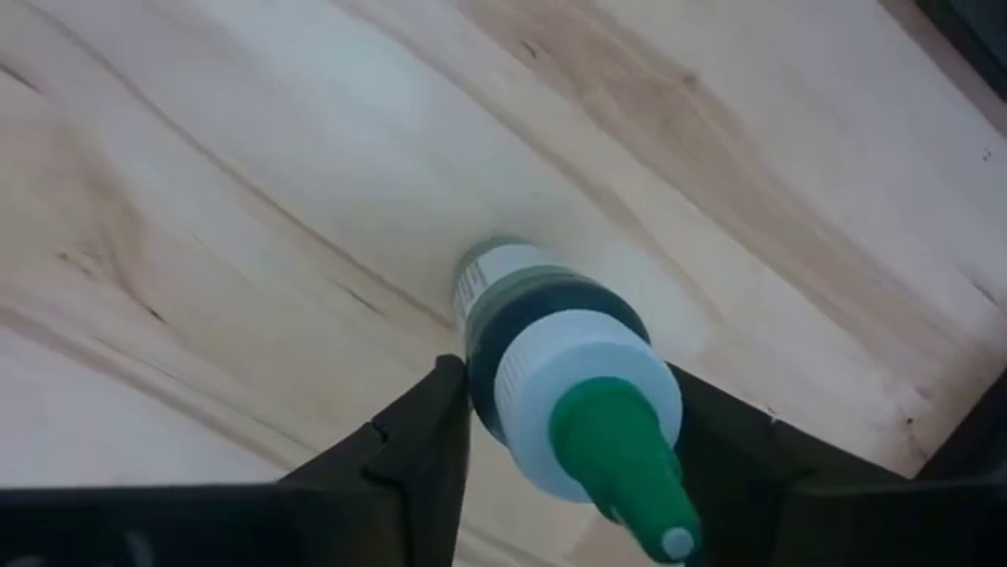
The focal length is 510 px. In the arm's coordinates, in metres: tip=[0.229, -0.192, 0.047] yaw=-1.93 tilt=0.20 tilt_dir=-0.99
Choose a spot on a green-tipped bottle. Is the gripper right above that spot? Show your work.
Green-tipped bottle: at (549, 378)
Where the gripper would land: (554, 374)
Offset right in the image ≈ -0.008 m
Offset up in the image ≈ 0.012 m
Image right, in the arm's axes = (cos(yaw), sin(yaw)) = (cos(-1.93), sin(-1.93)) = (-0.352, -0.936)
Image up, in the arm's axes = (-sin(yaw), cos(yaw)) = (0.936, -0.352)
Move = offset right × image right + offset up × image up = -0.008 × (-0.352, -0.936) + 0.012 × (0.936, -0.352) = (0.014, 0.003) m
Target = tip + move = (0.229, -0.192) + (0.014, 0.003) = (0.243, -0.189) m
Length of the move = √(0.014² + 0.003²) = 0.014 m
Lined up (within 0.02 m)? 0.014 < 0.02, so yes
